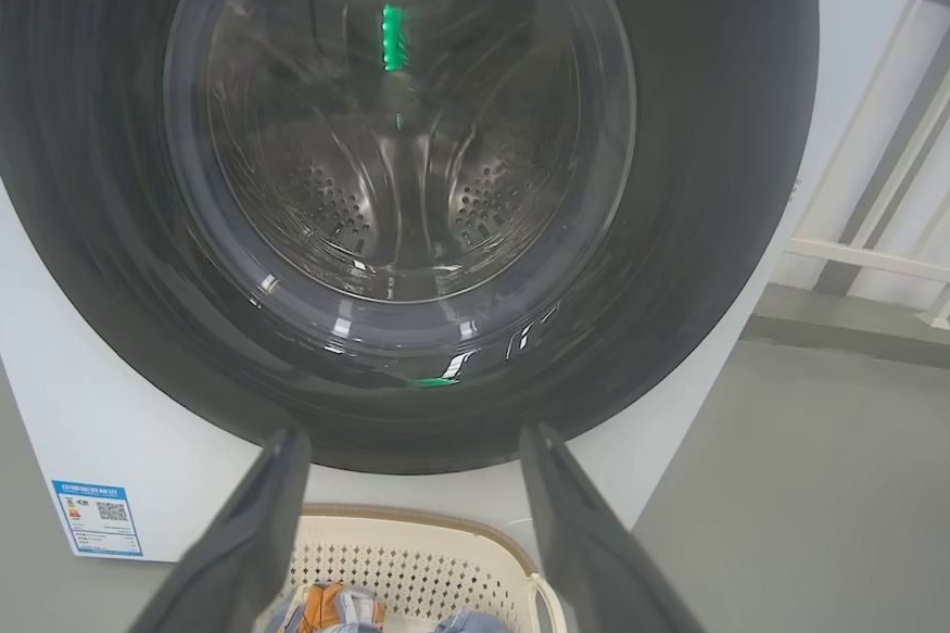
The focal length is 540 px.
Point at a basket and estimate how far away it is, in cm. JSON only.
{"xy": [431, 553], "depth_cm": 51.9}
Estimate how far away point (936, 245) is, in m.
1.237
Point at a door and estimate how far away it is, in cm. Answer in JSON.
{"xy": [691, 240], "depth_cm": 34.0}
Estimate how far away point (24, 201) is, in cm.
31.1
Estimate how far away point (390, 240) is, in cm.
41.9
